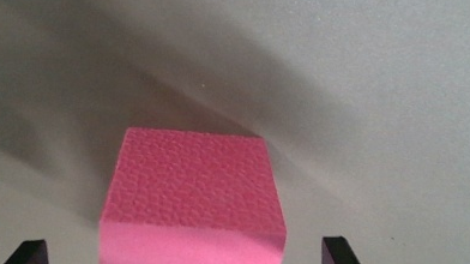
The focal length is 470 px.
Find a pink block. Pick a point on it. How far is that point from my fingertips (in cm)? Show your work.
Where the fingertips would meet: at (187, 244), depth: about 16.4 cm
Pink block: at (192, 222), depth: about 14.5 cm
Ahead = object depth - fingertip depth = 14.5 - 16.4 = -1.9 cm
Right of the fingertips: about 0.3 cm
Down from the fingertips: about -1.4 cm
Total distance = sqrt(ahead^2 + right^2 + down^2) = sqrt((-1.9)^2 + 0.3^2 + (-1.4)^2) = 2.4 cm
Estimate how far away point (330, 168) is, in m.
0.213
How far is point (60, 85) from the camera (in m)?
0.190
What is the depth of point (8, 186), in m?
0.209
